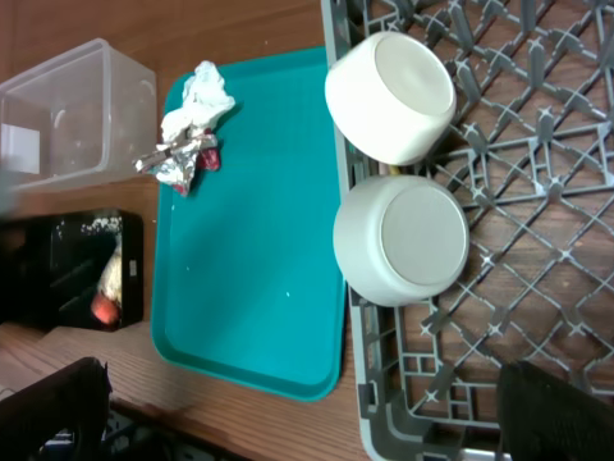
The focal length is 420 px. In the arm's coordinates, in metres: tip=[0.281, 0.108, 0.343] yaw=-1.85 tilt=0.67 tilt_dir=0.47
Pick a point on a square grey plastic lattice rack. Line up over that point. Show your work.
Square grey plastic lattice rack: pixel (589, 275)
Where the gripper would land: (473, 280)
Error right in the picture ≈ 0.092 m
Error up in the picture ≈ 0.007 m
Picture right, in the arm's axes = (cos(yaw), sin(yaw)) = (cos(-1.85), sin(-1.85)) = (-0.276, -0.961)
Picture up, in the arm's axes = (-sin(yaw), cos(yaw)) = (0.961, -0.276)
Move = error right × picture right + error up × picture up = 0.092 × (-0.276, -0.961) + 0.007 × (0.961, -0.276) = (-0.019, -0.090) m
Target = tip + move = (0.281, 0.108) + (-0.019, -0.090) = (0.262, 0.018) m
Distance to move = √((-0.019)² + (-0.090)²) = 0.092 m
Lined up to begin with (within 0.02 m)? 0.092 ≥ 0.02, so no
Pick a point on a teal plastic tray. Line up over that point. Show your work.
Teal plastic tray: pixel (247, 292)
Where the gripper would land: (473, 280)
Error right in the picture ≈ -0.274 m
Error up in the picture ≈ -0.030 m
Picture right, in the arm's axes = (cos(yaw), sin(yaw)) = (cos(-1.85), sin(-1.85)) = (-0.276, -0.961)
Picture up, in the arm's axes = (-sin(yaw), cos(yaw)) = (0.961, -0.276)
Move = error right × picture right + error up × picture up = -0.274 × (-0.276, -0.961) + (-0.030) × (0.961, -0.276) = (0.047, 0.272) m
Target = tip + move = (0.281, 0.108) + (0.047, 0.272) = (0.328, 0.380) m
Distance to move = √(0.047² + 0.272²) = 0.276 m
Lined up to begin with (within 0.02 m)? 0.276 ≥ 0.02, so no
